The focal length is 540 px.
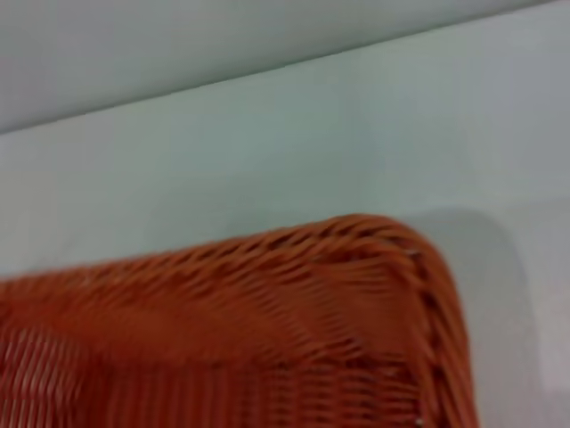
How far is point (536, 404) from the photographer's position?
0.867ft

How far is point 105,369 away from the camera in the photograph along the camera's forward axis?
36.9 centimetres

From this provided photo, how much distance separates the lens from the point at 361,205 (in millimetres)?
336

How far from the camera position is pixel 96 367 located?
368 millimetres

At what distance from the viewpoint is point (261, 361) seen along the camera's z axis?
32.5 cm

